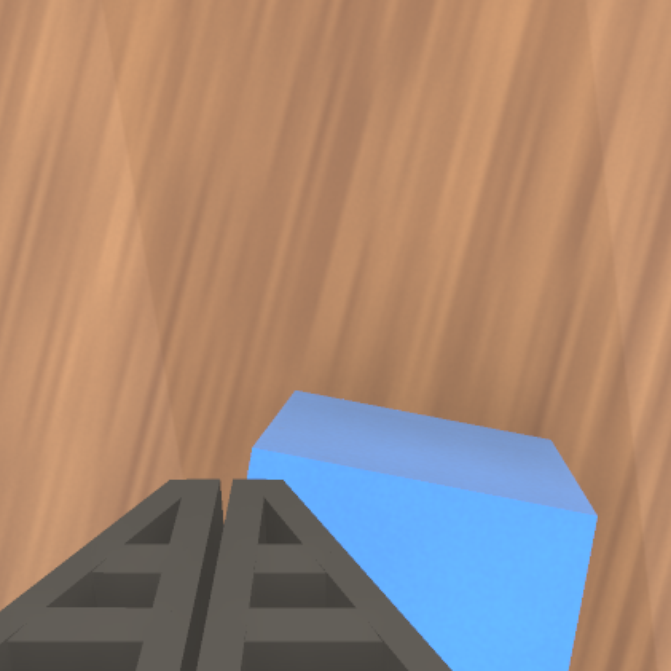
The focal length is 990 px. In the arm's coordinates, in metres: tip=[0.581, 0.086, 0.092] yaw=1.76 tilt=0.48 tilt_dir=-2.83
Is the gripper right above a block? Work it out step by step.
Block: at (445, 523)
Where the gripper would land: (318, 374)
Error right in the image ≈ 0.020 m
Error up in the image ≈ -0.012 m
Image right, in the arm's axes = (cos(yaw), sin(yaw)) = (cos(1.76), sin(1.76)) = (-0.188, 0.982)
Image up, in the arm's axes = (-sin(yaw), cos(yaw)) = (-0.982, -0.188)
Move = error right × image right + error up × image up = 0.020 × (-0.188, 0.982) + (-0.012) × (-0.982, -0.188) = (0.008, 0.022) m
Target = tip + move = (0.581, 0.086) + (0.008, 0.022) = (0.589, 0.108) m
Length of the move = √(0.008² + 0.022²) = 0.023 m
Lined up (within 0.02 m)? 0.023 ≥ 0.02, so no
